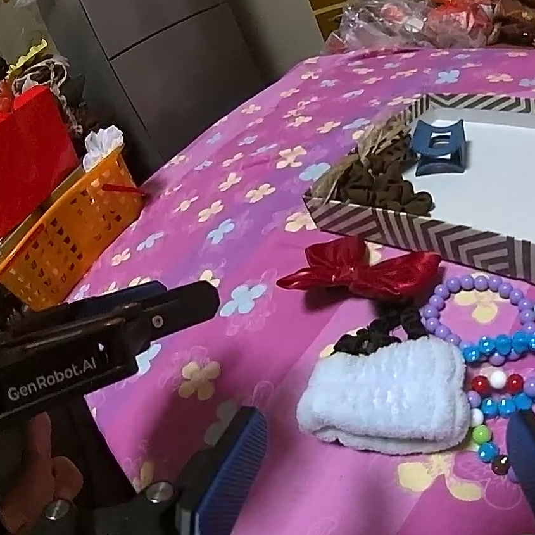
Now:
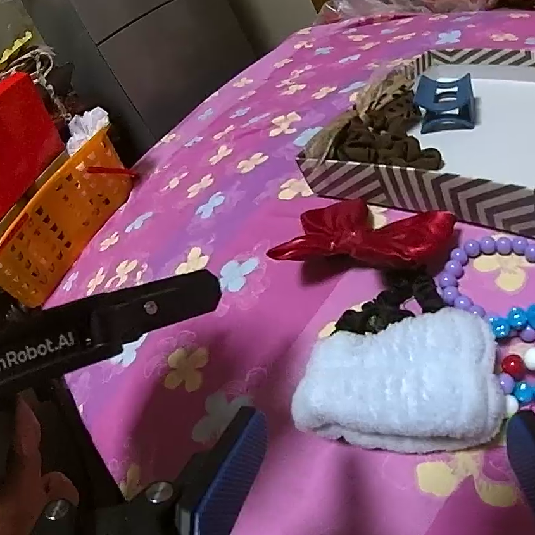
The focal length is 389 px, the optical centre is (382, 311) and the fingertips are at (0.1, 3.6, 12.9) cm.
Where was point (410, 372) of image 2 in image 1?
[394, 386]
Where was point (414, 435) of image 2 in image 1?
[396, 438]
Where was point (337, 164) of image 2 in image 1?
[340, 205]
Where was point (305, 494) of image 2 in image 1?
[303, 488]
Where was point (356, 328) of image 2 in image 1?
[351, 350]
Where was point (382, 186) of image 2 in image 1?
[378, 226]
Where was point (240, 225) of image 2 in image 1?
[249, 253]
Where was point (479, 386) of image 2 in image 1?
[448, 400]
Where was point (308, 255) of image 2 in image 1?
[311, 285]
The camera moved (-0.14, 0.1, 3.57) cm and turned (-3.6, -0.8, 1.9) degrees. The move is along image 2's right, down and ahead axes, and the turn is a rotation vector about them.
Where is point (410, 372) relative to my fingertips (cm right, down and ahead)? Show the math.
In image 1: (394, 386)
Lens distortion: too large to triangulate
Depth by eye: about 13.7 cm
Right of the camera = (x - centre x) * depth / focal length = (410 - 382) * 13.7 / 389 = 1.0 cm
Down from the camera = (y - centre y) * depth / focal length = (372 - 311) * 13.7 / 389 = 2.1 cm
Offset = (right, down, depth) - fingertips = (1.0, 2.1, 13.7) - (0.1, 3.6, 12.9) = (0.9, -1.5, 0.8) cm
If I closed now, would that point be between the fingertips? maybe
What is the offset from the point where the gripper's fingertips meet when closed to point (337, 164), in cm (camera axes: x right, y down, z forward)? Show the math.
In image 1: (340, 205)
Lens distortion: too large to triangulate
Depth by eye: about 24.7 cm
Right of the camera: about -3.0 cm
Down from the camera: about -9.8 cm
Offset = (right, down, depth) - fingertips = (-3.0, -9.8, 24.7) - (0.1, 3.6, 12.9) = (-3.1, -13.4, 11.8) cm
If I closed now, would that point be between the fingertips? no
